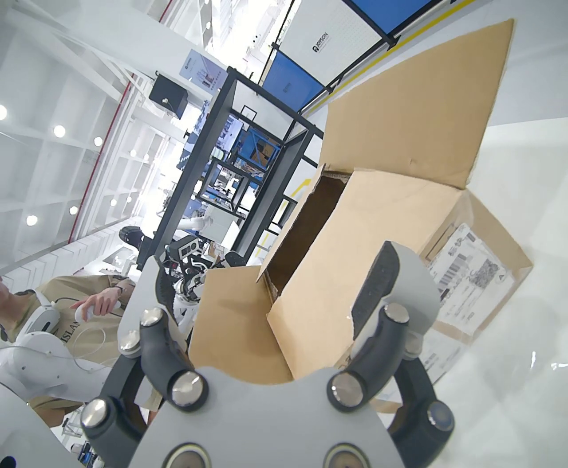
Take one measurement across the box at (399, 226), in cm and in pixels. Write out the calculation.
True size ~ 28.8 cm
Endpoints: (318, 167), (504, 302)
Size in pixels = sqrt((504 - 318)**2 + (302 - 167)**2) = 230 px
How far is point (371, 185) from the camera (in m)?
0.230
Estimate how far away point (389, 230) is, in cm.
19.2
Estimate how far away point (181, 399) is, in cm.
5.4
